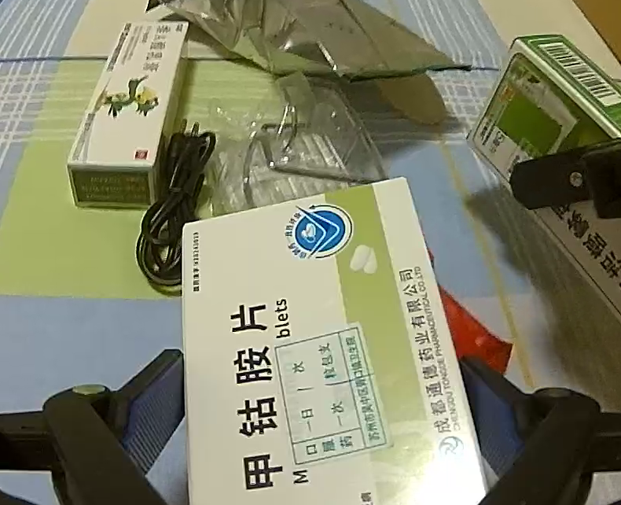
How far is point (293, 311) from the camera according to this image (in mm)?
152

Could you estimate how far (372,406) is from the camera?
5.31 inches

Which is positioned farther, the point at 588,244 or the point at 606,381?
the point at 606,381

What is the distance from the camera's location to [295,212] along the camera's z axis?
170 mm

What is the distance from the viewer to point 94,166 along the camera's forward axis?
0.231m

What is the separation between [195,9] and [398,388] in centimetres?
26.8

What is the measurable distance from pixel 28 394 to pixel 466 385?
151 mm

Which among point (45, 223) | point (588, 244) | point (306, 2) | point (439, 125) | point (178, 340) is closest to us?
point (588, 244)

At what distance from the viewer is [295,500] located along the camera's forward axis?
12.6cm

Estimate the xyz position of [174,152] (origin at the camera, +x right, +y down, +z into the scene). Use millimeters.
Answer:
(-62, -44, 257)

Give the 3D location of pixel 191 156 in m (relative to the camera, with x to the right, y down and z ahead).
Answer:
(-0.052, -0.042, 0.251)

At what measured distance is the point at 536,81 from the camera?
0.200 m

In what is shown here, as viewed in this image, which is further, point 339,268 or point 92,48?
point 92,48

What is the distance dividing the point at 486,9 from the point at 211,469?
394 millimetres

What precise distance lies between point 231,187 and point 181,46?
95 millimetres

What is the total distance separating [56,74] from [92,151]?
11.0 centimetres

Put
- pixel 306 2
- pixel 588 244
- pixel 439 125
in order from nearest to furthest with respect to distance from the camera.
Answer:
pixel 588 244
pixel 306 2
pixel 439 125

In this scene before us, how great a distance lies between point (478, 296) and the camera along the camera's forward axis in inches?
9.42

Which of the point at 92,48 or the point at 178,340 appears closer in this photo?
the point at 178,340

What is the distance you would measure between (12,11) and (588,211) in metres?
0.379

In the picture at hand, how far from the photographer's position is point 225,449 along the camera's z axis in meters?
0.135

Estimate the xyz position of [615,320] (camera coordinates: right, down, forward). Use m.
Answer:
(0.135, 0.032, 0.236)

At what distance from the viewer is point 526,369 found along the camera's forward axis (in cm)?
21.8
